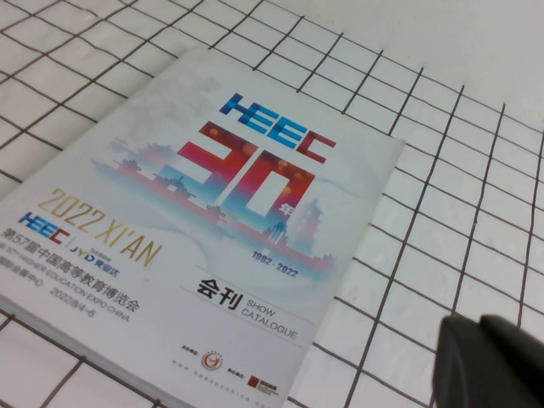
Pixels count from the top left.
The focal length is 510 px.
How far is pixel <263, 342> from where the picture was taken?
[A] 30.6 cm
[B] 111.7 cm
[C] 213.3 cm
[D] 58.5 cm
A
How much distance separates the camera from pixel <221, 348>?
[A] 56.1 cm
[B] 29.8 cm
B
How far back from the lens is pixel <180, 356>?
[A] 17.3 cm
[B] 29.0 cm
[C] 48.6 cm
B
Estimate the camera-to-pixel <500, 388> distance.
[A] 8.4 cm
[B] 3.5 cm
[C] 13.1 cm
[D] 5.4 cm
A
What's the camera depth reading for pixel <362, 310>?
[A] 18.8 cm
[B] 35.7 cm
B
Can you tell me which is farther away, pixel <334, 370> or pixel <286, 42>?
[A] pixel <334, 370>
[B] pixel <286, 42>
B
